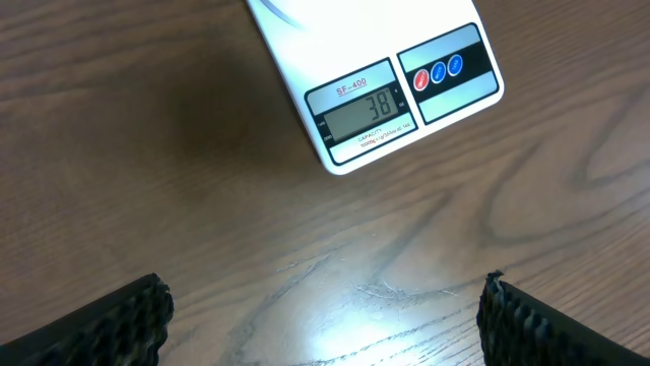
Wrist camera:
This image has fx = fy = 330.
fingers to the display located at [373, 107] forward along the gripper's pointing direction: 0.161 m
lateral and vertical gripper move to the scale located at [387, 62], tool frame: 0.043 m right; 0.046 m up
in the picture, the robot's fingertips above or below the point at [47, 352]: above
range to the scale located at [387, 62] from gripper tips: 0.187 m
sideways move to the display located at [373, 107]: 0.032 m right
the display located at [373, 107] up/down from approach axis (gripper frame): 0.018 m up
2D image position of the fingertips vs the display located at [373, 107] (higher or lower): lower
